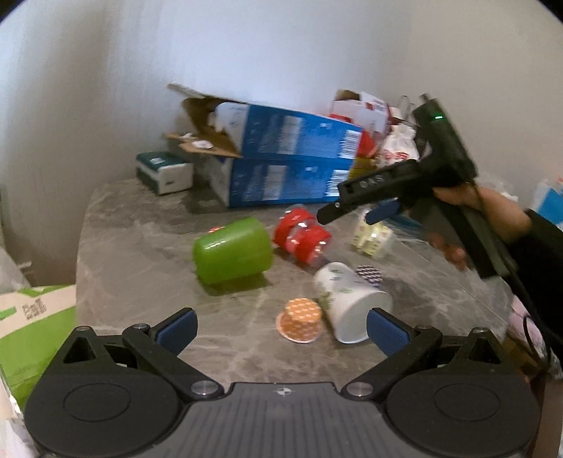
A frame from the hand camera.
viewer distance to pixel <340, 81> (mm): 773
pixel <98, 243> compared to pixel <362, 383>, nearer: pixel <362, 383>
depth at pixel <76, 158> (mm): 459
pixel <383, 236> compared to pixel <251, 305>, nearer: pixel <251, 305>
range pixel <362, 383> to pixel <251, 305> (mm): 250
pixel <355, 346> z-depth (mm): 274
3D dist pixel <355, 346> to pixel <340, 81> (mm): 867
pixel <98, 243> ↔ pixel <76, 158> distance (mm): 322
